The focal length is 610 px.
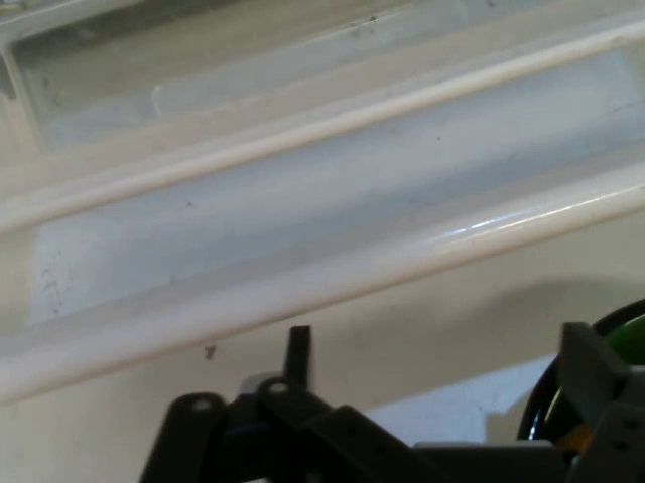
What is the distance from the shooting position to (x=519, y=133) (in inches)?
12.41

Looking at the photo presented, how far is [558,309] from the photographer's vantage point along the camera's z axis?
27.3cm

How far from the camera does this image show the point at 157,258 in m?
0.32

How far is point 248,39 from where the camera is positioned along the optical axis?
0.36 metres

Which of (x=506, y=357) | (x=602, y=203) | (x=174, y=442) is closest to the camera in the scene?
(x=174, y=442)

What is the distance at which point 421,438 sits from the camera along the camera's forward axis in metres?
0.26

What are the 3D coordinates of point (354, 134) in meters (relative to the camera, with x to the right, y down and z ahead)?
(0.017, -0.058, 0.331)

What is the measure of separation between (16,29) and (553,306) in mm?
297

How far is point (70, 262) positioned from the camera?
12.65 inches

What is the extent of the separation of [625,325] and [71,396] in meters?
0.24

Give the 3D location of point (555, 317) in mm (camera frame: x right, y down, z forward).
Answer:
(103, 34, 272)

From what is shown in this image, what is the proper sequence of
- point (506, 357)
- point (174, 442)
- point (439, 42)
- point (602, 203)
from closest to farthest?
1. point (174, 442)
2. point (602, 203)
3. point (506, 357)
4. point (439, 42)

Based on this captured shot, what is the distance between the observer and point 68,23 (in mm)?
315

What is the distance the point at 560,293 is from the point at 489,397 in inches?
2.30

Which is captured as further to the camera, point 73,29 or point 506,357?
point 73,29

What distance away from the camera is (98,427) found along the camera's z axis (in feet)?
0.92

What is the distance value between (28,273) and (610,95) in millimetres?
316

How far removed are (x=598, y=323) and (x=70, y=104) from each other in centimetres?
30.4

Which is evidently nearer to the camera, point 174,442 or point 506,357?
point 174,442

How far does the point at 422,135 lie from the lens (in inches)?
12.75

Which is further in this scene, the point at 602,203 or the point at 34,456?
the point at 34,456

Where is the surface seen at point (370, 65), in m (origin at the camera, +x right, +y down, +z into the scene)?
(0.026, -0.098, 0.341)

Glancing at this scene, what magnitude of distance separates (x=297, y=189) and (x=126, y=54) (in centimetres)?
14.3
